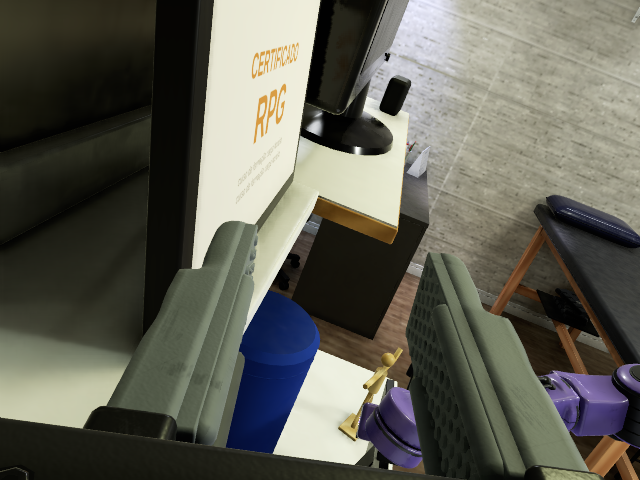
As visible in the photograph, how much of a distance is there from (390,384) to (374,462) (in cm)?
14.5

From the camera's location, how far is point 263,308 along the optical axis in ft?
2.23

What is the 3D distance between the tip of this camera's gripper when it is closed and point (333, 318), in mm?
2775

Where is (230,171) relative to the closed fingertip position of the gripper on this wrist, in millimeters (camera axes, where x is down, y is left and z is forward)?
(-42, 43, 80)

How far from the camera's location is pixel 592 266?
261.6 centimetres

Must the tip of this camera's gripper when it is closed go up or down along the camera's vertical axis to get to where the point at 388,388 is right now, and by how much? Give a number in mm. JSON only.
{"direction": "down", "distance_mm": 243}

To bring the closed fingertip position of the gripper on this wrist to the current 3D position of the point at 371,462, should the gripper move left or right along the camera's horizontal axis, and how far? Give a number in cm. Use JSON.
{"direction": "right", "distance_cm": 7.7}

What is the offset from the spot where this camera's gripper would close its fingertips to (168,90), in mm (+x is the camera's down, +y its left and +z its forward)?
(-59, 53, 16)

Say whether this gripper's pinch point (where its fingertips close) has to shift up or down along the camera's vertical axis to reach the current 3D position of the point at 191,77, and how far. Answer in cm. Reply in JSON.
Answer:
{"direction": "up", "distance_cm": 6.3}

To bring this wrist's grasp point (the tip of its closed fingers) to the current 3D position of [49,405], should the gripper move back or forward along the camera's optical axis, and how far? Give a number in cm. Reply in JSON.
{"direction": "forward", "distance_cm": 2.3}

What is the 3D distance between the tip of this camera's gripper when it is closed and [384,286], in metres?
2.65

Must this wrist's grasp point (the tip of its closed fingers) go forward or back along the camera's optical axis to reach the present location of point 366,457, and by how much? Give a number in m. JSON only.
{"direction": "forward", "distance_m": 0.716}

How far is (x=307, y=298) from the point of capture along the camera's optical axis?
9.436 feet

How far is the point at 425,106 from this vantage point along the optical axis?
338.5 cm

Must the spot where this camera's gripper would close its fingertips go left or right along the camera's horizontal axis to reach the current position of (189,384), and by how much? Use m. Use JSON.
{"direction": "left", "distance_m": 0.026}

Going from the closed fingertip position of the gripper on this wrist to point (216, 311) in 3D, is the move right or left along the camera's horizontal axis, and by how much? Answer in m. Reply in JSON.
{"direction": "left", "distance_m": 0.025}

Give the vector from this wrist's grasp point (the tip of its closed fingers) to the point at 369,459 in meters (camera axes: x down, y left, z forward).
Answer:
(0.341, -0.075, 0.700)

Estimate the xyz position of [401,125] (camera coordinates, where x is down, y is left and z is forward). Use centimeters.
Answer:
(-19.1, -13.6, 88.7)

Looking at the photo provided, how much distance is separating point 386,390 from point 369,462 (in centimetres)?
12.0
